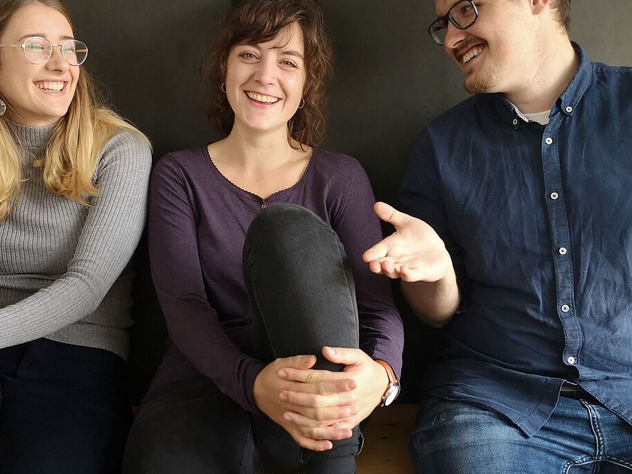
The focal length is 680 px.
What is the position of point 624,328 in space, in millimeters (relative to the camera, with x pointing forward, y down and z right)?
(1508, 198, 667)

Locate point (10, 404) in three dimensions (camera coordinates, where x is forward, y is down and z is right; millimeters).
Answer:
(1569, 386, -707)

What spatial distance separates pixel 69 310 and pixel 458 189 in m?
0.94

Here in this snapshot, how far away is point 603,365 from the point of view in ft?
4.96

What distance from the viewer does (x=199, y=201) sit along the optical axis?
1652 millimetres

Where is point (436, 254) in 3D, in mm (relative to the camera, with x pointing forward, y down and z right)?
(1393, 35, 244)

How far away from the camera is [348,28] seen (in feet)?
6.20

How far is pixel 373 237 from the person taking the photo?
1659 millimetres

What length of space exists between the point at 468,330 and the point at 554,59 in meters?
0.67

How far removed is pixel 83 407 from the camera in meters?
1.58

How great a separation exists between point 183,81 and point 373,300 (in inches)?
33.9

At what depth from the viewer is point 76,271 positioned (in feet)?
5.09

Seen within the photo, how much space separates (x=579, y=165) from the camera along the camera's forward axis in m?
1.53

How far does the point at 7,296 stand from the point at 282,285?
32.3 inches

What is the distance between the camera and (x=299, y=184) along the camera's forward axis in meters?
1.67

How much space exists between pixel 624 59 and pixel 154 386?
1.53 metres

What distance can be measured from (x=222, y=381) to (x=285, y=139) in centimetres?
65

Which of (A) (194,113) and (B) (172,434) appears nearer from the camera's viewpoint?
(B) (172,434)

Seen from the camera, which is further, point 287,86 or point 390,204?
point 390,204

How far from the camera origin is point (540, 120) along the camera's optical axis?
62.5 inches
